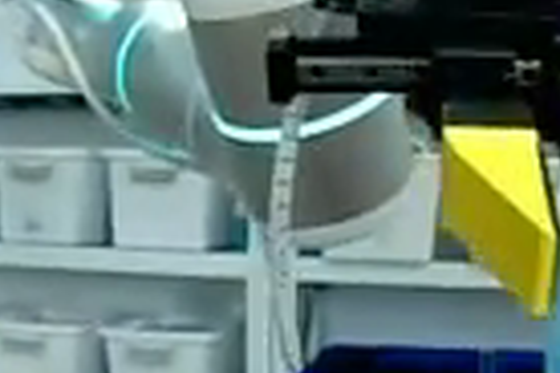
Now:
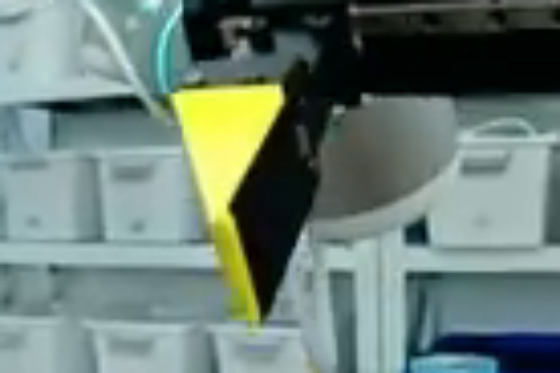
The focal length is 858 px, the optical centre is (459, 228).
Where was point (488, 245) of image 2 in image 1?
[379, 258]
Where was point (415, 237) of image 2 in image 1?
[309, 248]
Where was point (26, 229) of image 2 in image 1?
out of view
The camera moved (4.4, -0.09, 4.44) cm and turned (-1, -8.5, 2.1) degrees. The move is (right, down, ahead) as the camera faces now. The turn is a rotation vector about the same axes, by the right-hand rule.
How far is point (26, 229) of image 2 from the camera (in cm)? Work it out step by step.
Same point in image 1: out of view, so can't triangulate
Depth by eye ≈ 208.7 cm
